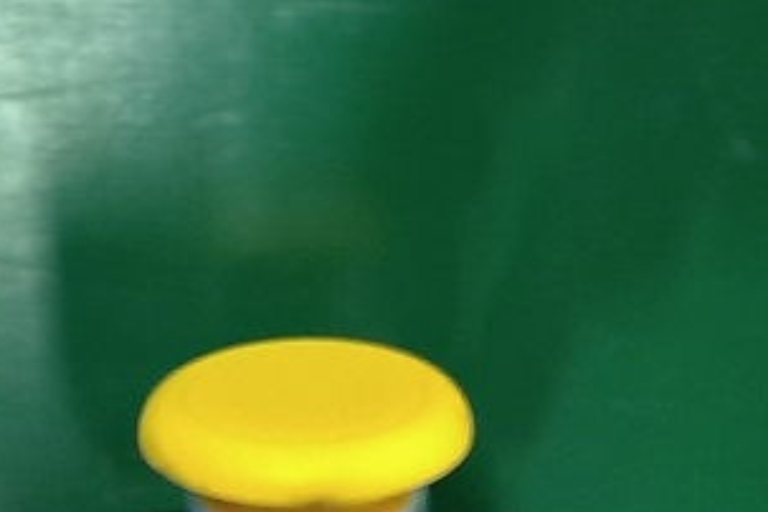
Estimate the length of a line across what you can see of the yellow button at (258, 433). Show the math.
Actual span ~ 4.1 cm
Opposite edges: (140, 433), (472, 433)
Apparent span = 472 - 140 = 332 px
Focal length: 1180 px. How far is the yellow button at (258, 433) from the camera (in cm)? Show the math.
Distance = focal length * actual span / apparent span = 1180 * 4.1 / 332 = 14.6 cm
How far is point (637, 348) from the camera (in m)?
0.181
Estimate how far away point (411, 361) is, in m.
0.154
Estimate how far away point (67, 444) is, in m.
0.183
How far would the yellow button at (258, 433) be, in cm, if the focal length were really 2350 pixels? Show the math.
Distance = focal length * actual span / apparent span = 2350 * 4.1 / 332 = 29.0 cm
